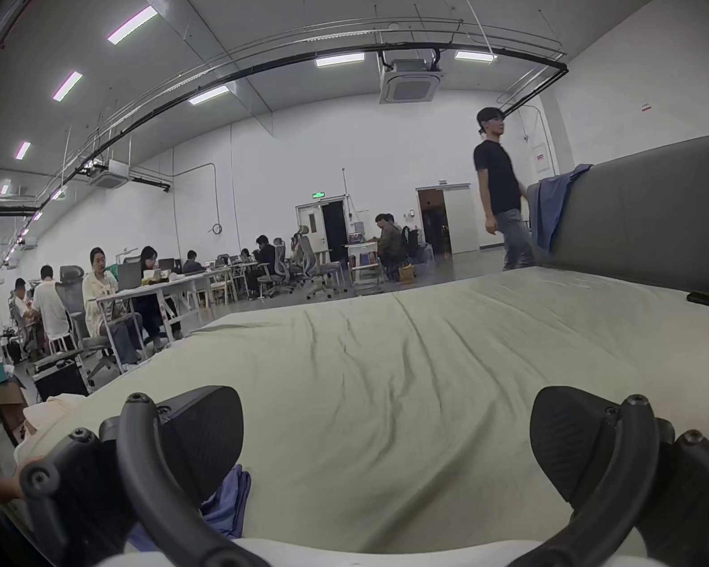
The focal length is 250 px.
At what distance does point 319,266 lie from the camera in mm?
4051

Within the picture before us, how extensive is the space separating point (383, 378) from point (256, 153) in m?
8.11

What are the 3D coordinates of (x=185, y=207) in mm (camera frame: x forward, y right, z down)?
(7154, -5693, -2380)

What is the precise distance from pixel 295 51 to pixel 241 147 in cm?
372.6

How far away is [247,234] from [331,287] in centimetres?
422.0

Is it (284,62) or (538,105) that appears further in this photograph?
(538,105)

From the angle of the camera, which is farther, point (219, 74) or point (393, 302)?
point (219, 74)

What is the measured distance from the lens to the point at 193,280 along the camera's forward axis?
5.556ft

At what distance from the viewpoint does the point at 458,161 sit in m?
6.56

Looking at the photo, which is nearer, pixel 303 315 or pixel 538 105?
pixel 303 315

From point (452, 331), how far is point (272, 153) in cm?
779.8

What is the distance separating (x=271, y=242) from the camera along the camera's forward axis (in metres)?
7.25

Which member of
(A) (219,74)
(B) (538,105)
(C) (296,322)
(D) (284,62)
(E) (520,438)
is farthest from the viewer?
(B) (538,105)

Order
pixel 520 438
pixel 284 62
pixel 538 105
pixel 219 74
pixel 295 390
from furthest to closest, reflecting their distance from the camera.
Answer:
pixel 538 105 → pixel 219 74 → pixel 284 62 → pixel 295 390 → pixel 520 438

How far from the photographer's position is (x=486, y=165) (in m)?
1.62

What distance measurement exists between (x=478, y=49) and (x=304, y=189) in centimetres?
563.7

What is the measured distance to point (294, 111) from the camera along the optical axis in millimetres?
6538

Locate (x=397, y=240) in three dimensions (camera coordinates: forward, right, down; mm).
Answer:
(4346, 751, -747)

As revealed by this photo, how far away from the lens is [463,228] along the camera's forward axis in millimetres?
6939

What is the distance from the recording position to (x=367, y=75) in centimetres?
534.7

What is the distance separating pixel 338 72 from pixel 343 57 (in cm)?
75.4

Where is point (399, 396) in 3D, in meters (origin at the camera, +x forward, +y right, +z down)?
(0.465, 0.083, 0.222)

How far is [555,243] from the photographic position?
106.2cm
